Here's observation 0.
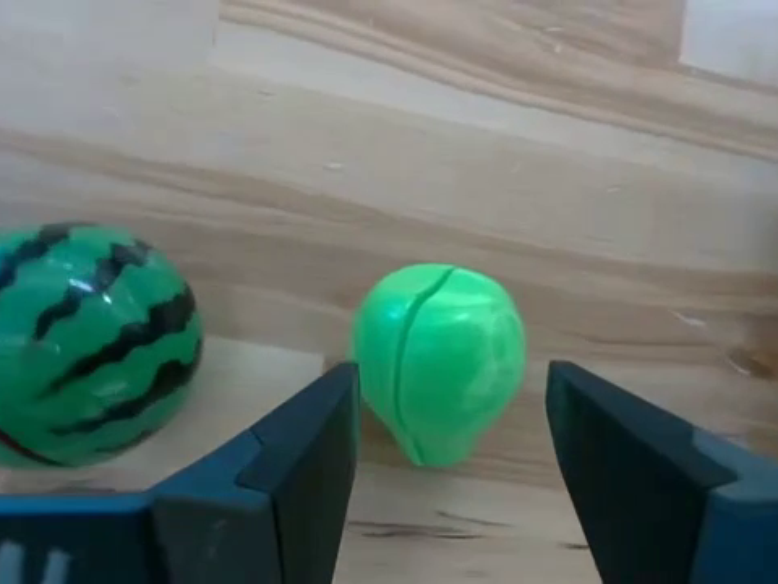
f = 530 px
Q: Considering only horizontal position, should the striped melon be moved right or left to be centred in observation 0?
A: right
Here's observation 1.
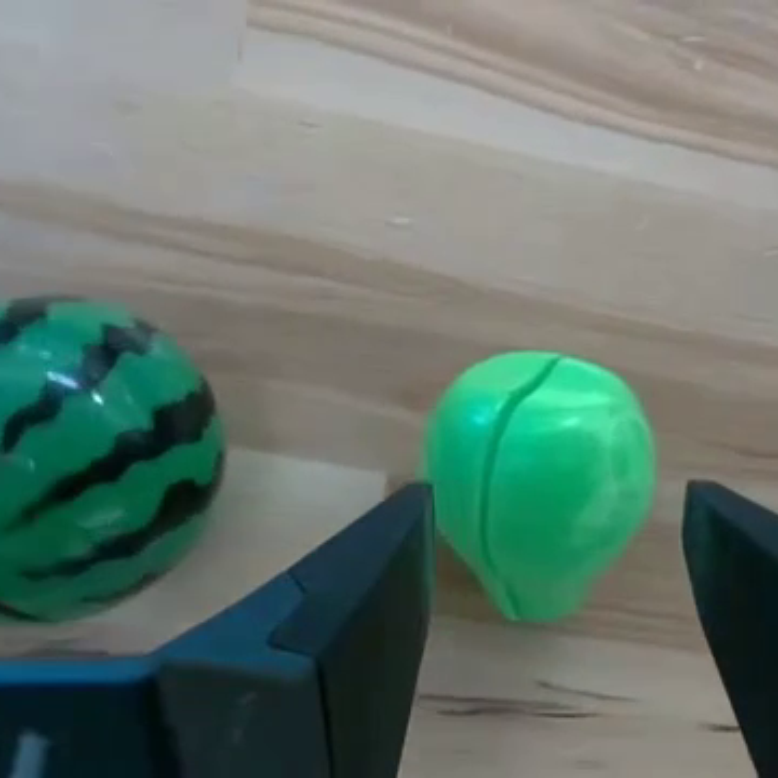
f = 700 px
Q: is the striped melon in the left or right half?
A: left
